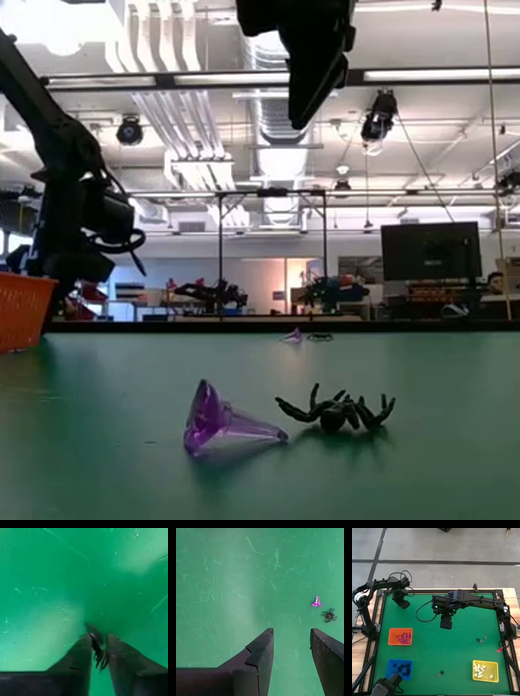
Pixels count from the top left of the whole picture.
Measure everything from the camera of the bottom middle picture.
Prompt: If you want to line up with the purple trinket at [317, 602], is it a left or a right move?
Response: right

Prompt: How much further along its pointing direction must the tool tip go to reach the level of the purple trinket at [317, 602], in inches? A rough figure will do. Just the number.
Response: 8

